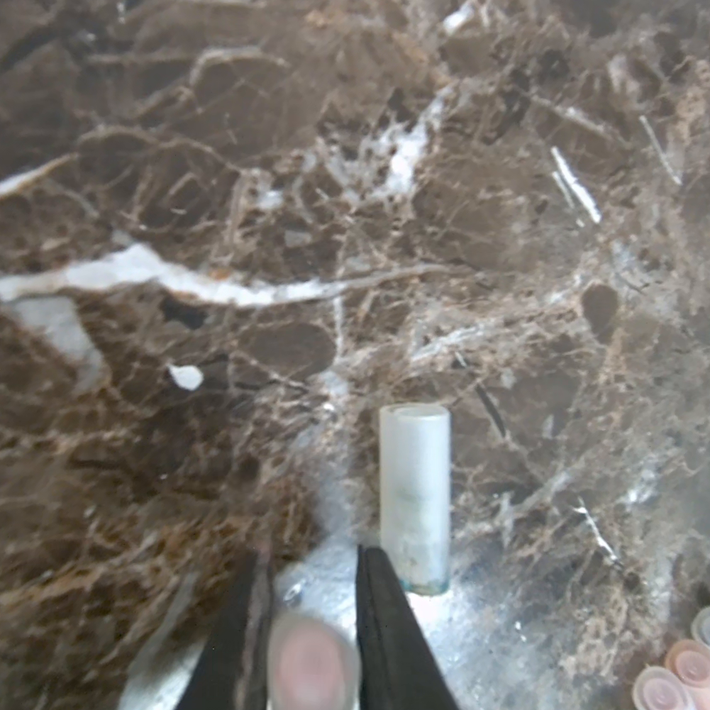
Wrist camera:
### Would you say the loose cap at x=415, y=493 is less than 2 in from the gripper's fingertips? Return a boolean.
True

